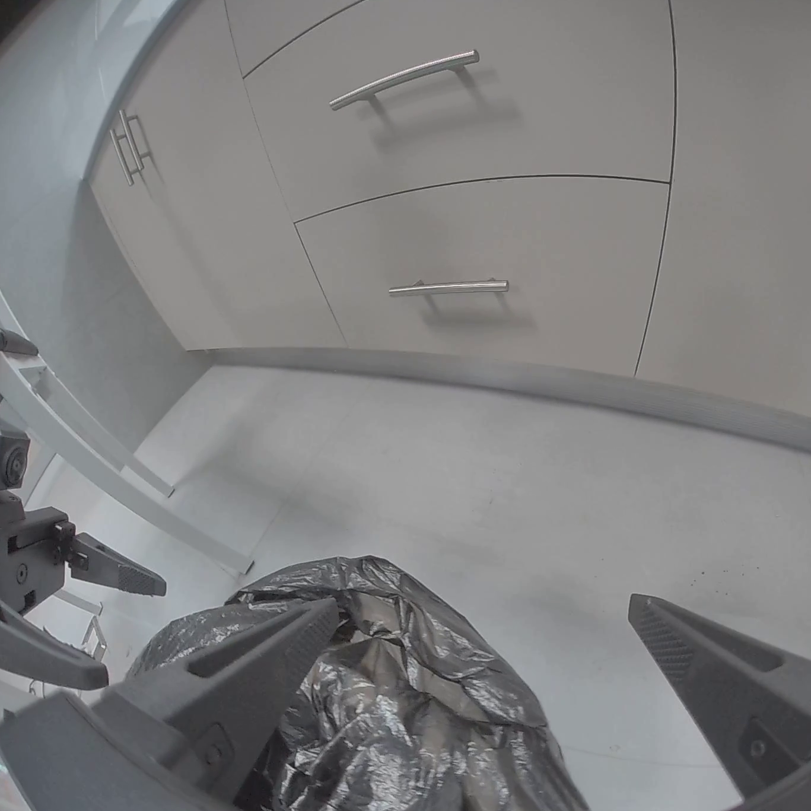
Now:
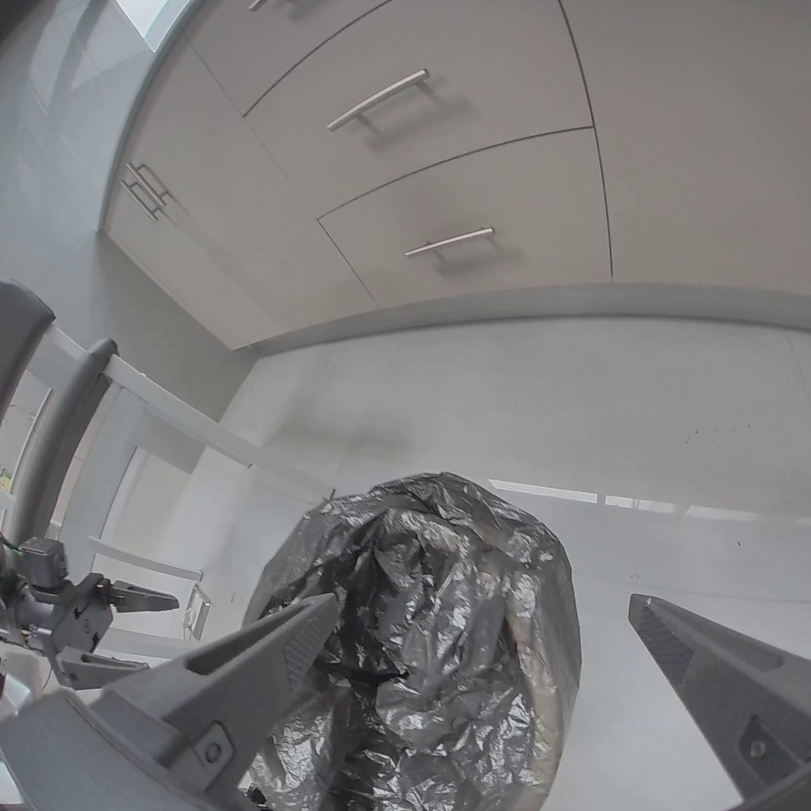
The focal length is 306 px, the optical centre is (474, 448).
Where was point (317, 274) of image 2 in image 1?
[284, 290]
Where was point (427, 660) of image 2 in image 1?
moved
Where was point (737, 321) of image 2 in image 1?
[750, 437]
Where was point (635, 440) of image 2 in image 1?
[632, 576]
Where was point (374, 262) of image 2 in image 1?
[351, 291]
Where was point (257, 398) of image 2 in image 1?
[198, 412]
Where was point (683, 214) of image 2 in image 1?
[742, 317]
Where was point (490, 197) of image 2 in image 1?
[514, 242]
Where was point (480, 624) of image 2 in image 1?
moved
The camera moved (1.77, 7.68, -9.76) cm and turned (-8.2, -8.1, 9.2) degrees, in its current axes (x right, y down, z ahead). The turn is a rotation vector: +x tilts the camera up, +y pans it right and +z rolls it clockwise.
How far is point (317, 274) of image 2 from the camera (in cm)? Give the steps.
In image 1: (284, 290)
Lens distortion: too large to triangulate
Estimated depth ≈ 53.5 cm
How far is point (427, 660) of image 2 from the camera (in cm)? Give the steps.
In image 1: it moved, so can't triangulate
Estimated depth ≈ 13.1 cm
